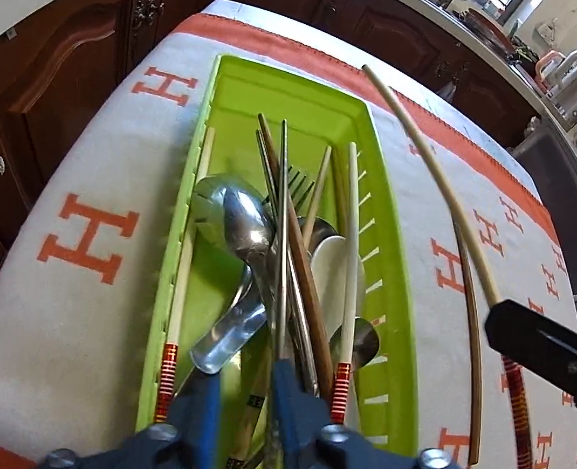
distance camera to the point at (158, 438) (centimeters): 6.5
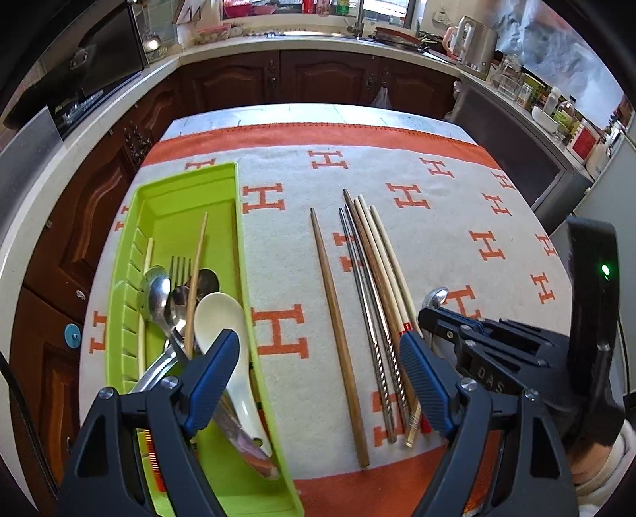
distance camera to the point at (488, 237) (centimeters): 26.1
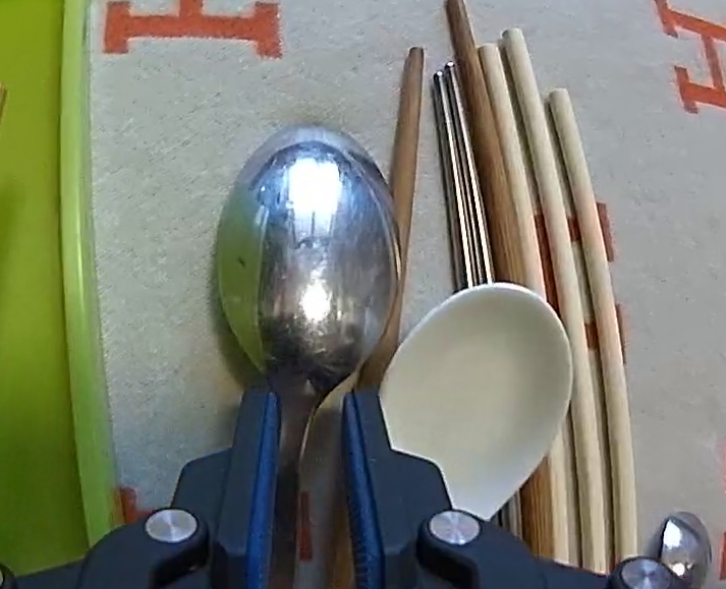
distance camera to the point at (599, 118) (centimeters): 16.9
